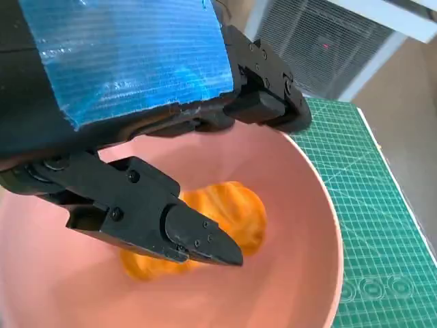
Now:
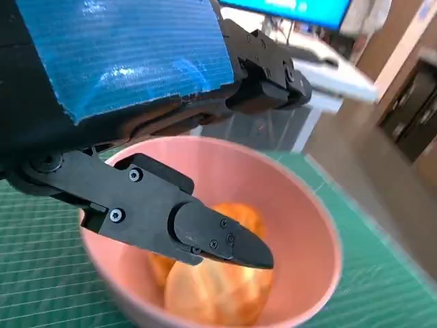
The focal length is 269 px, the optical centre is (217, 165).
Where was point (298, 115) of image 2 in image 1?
[376, 37]
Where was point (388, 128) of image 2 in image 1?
out of view
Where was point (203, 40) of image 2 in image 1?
moved
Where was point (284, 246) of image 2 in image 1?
[279, 247]
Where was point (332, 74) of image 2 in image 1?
out of view
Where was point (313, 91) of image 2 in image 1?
[406, 8]
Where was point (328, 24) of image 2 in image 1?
out of view
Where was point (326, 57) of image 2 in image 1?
out of view
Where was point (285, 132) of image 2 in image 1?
[350, 59]
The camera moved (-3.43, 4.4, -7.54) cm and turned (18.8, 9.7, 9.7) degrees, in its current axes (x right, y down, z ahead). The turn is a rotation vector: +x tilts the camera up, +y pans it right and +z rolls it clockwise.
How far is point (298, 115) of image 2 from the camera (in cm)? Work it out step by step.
Match in image 1: (376, 37)
Lens distortion: small
With the camera's turn undone = (376, 37) rotated by (-18.8, -9.7, -9.7) degrees = (295, 122)
Parallax in y = 122 − 115 = 7 px, too small to triangulate
Estimated depth ≈ 119.0 cm
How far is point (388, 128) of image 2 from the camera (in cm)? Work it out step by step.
Match in image 1: out of view, so can't triangulate
Estimated depth ≈ 251.6 cm
